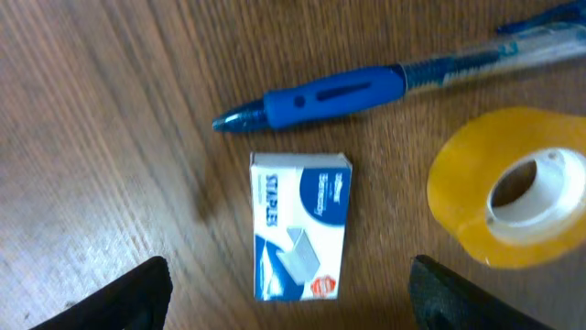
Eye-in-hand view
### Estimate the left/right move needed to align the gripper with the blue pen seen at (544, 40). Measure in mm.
Approximately 76 millimeters to the right.

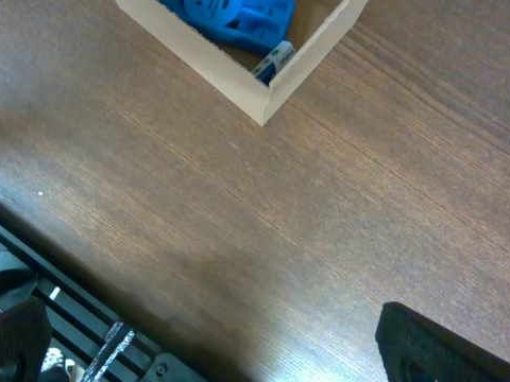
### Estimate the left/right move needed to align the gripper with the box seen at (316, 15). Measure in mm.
Approximately 97 millimeters to the right.

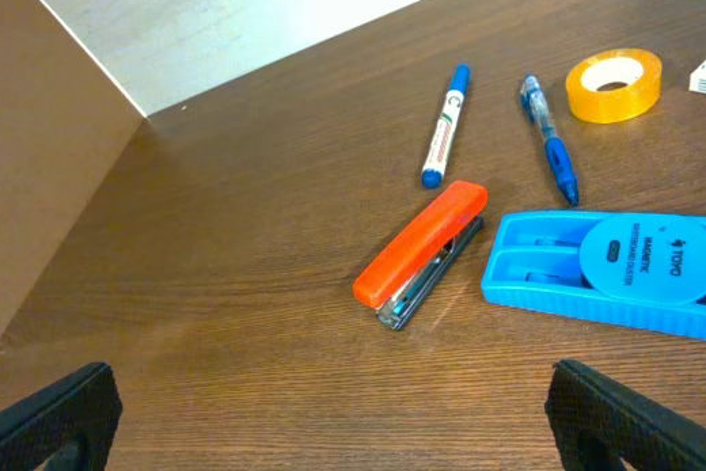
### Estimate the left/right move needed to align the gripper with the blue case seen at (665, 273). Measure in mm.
Approximately 143 millimeters to the right.

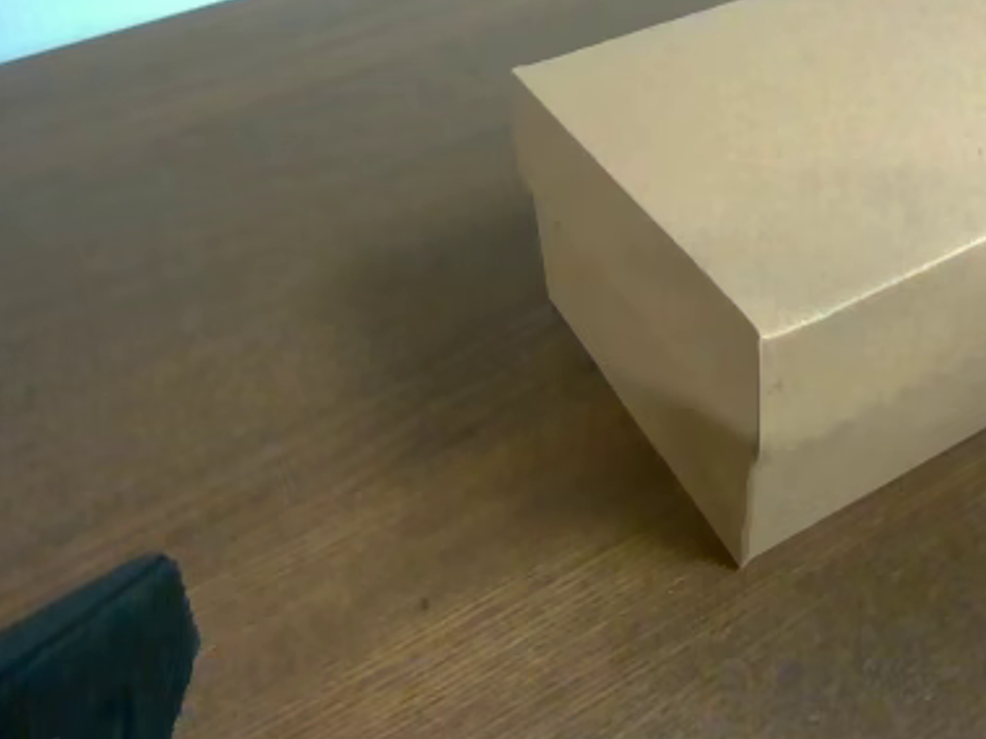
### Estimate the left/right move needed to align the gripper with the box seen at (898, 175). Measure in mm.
Approximately 72 millimeters to the right.

